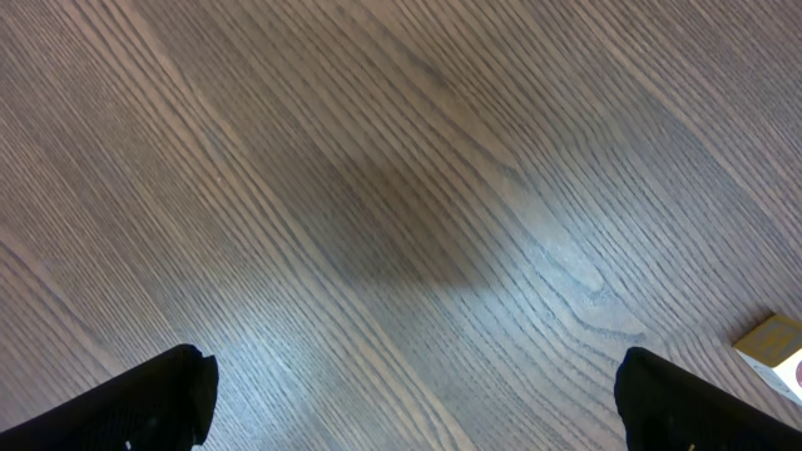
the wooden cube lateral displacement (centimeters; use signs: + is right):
19.1
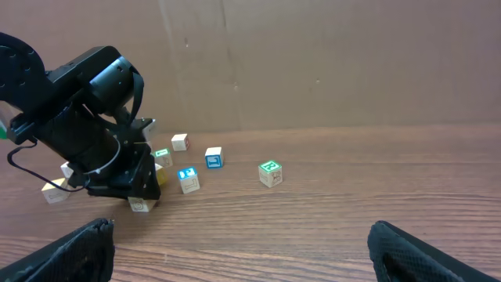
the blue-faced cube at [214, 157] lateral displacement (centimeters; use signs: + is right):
-6.7
